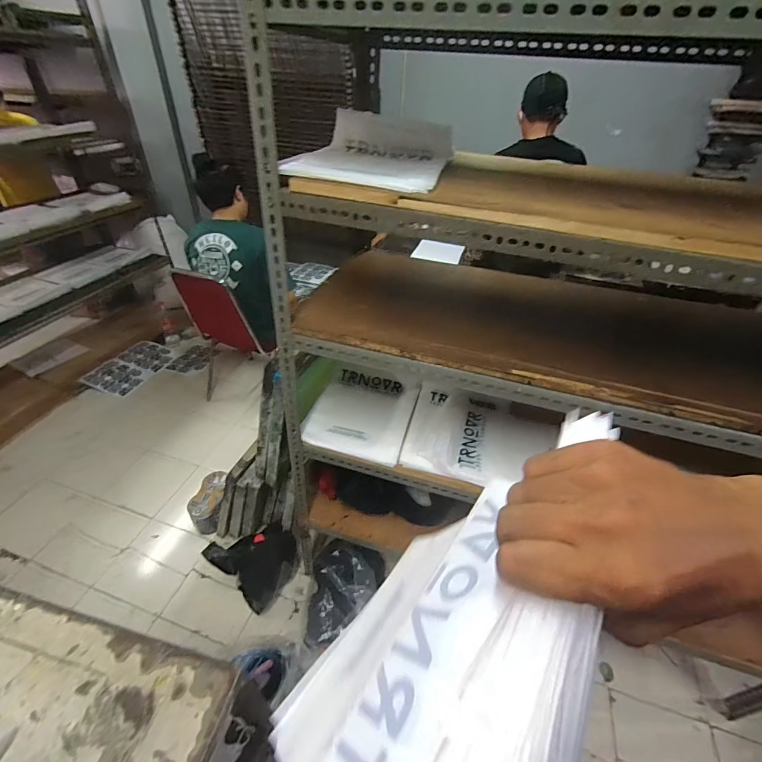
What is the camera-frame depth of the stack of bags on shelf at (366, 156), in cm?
70.4
